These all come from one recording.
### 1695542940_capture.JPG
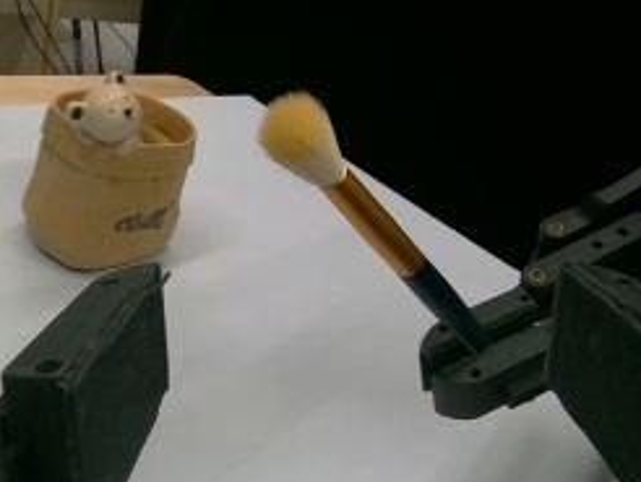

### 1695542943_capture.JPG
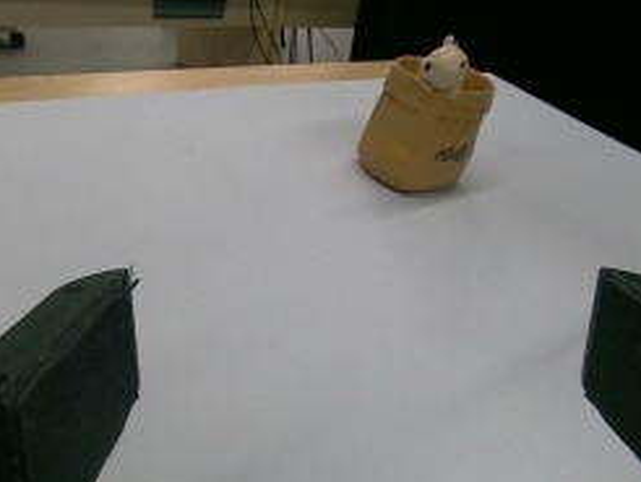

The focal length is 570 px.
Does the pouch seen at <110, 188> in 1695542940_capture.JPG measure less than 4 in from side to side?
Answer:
Yes.
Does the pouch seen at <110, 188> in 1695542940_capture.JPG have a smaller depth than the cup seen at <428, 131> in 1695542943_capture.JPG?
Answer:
Yes.
